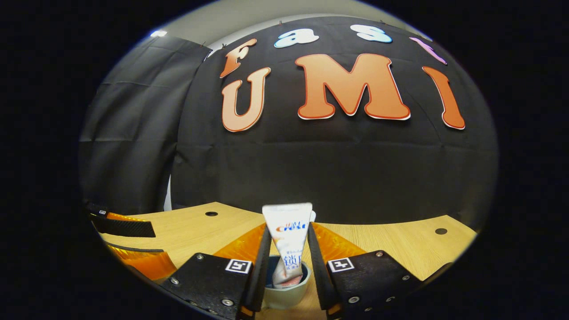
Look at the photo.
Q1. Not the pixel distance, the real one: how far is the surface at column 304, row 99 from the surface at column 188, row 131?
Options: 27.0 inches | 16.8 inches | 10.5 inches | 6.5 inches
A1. 27.0 inches

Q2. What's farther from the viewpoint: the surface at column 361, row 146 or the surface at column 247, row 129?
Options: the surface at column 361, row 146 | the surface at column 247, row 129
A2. the surface at column 247, row 129

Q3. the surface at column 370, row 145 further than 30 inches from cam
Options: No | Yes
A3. No

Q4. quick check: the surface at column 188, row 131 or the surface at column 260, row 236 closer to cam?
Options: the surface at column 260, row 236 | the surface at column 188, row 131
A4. the surface at column 260, row 236

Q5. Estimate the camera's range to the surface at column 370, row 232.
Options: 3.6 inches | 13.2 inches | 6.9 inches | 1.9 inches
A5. 13.2 inches

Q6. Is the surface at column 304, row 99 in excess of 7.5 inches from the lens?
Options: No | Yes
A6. Yes

